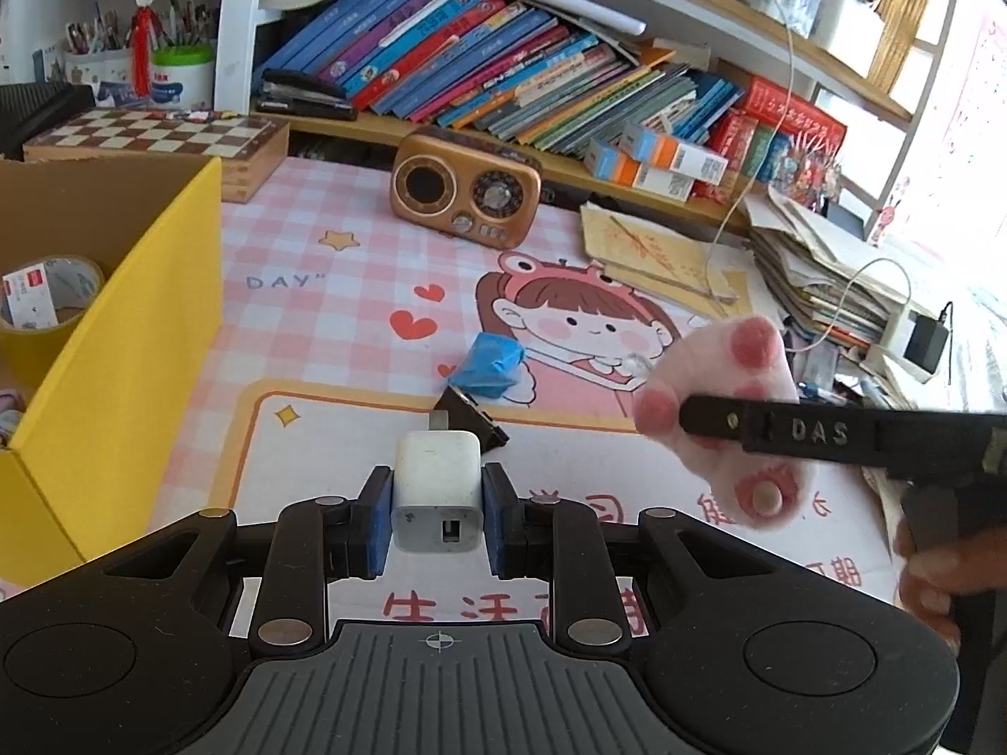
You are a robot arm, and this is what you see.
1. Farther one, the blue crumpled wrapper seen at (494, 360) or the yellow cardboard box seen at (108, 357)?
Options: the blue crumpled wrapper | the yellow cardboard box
the blue crumpled wrapper
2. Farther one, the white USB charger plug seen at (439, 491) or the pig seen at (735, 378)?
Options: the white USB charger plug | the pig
the pig
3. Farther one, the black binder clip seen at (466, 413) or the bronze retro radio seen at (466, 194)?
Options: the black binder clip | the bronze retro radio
the bronze retro radio
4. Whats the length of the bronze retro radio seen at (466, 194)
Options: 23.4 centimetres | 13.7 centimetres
13.7 centimetres
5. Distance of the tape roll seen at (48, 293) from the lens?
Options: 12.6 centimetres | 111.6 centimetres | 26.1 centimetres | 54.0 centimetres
26.1 centimetres
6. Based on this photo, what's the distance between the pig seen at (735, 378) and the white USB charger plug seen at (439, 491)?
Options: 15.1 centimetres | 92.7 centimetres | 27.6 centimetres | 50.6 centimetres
15.1 centimetres
